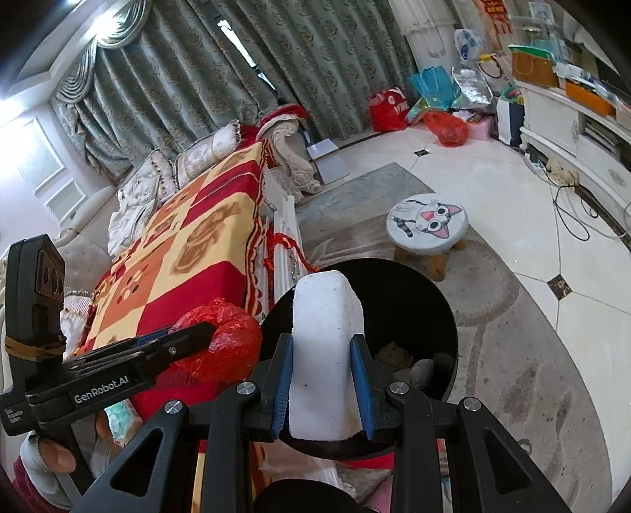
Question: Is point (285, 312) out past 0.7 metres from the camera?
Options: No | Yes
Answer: No

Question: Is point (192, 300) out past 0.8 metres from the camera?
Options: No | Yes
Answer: No

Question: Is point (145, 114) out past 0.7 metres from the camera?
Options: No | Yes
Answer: Yes

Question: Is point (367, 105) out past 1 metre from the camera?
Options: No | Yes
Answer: Yes

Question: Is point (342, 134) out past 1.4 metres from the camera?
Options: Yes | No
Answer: Yes

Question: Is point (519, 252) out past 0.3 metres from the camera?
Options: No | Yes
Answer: Yes

